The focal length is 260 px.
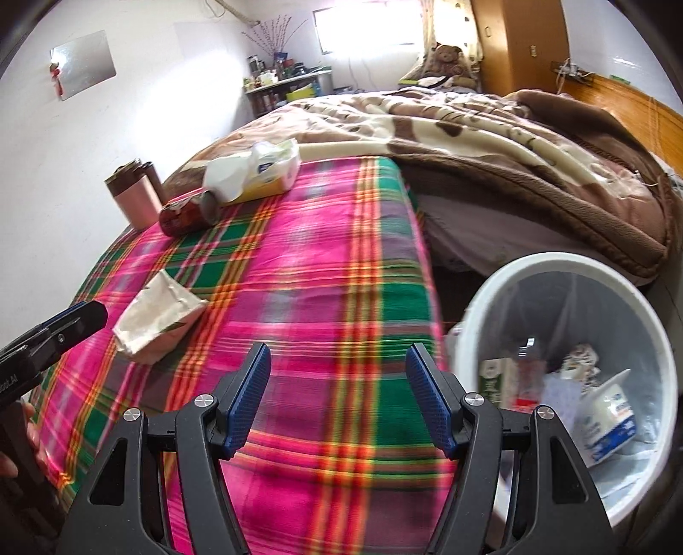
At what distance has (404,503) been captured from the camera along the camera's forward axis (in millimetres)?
95

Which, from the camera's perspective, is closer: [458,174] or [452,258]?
[458,174]

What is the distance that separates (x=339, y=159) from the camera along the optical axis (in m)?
0.392

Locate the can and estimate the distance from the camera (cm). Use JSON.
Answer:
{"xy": [188, 216], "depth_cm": 30.2}

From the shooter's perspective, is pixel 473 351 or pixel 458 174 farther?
pixel 458 174

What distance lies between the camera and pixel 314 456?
0.403 feet

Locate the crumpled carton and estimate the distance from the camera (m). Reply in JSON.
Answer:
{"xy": [158, 316], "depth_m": 0.203}

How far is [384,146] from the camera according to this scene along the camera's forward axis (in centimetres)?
50.0

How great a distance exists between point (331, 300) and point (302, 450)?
0.110 meters

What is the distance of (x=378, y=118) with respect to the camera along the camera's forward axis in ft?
2.284

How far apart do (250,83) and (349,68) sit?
0.932 m

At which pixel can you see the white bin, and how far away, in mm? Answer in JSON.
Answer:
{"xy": [555, 273], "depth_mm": 180}

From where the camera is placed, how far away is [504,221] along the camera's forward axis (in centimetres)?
38.7

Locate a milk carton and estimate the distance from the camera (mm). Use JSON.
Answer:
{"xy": [497, 380], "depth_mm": 164}

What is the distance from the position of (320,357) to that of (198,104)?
203.1 cm

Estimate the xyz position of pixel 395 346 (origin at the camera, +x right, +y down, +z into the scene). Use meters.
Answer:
(0.039, 0.040, 0.161)

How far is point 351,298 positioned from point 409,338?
0.180 ft

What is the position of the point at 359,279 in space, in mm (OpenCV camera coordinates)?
(19, -3, 207)

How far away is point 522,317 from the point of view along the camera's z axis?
0.213 metres

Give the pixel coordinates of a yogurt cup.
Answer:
[611, 419]

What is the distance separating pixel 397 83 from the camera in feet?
6.179

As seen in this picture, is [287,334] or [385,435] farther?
[287,334]
